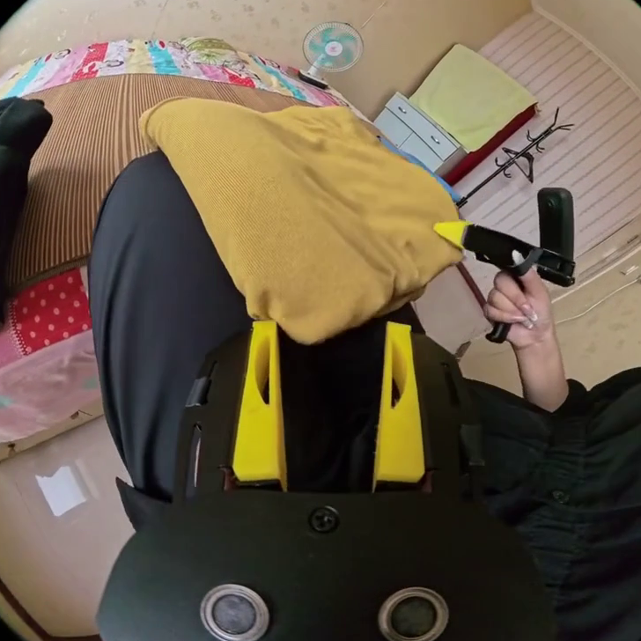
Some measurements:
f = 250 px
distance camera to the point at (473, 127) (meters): 1.90
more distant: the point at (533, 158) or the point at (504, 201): point at (504, 201)
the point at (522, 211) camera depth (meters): 2.20
